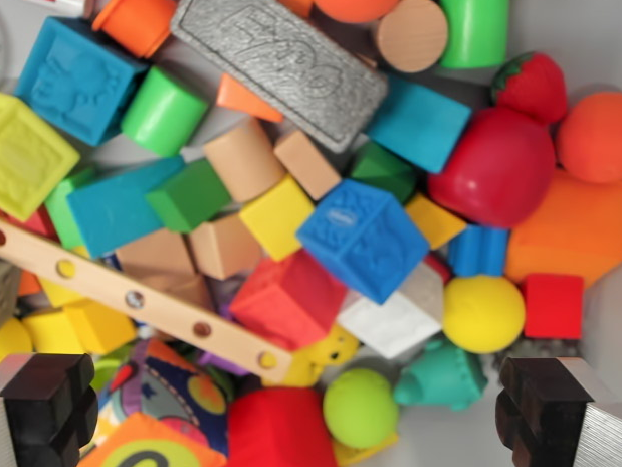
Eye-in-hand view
The spot at pixel (548, 179) or the spot at pixel (188, 243): which one is farther away from the camera? Format: JSON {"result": "spot at pixel (188, 243)"}
The spot at pixel (490, 295) or the spot at pixel (373, 212): which one is farther away from the camera? Format: JSON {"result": "spot at pixel (490, 295)"}
Find the distance between the spot at pixel (176, 202) and the camera. In m, please. Round it. Format: JSON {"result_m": 0.34}
i need the depth for the spot at pixel (584, 57)
In m, please. Round it. Format: JSON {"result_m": 0.36}
Quick one: depth of the spot at pixel (63, 114)? In m, please. Round it. Format: JSON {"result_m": 0.31}
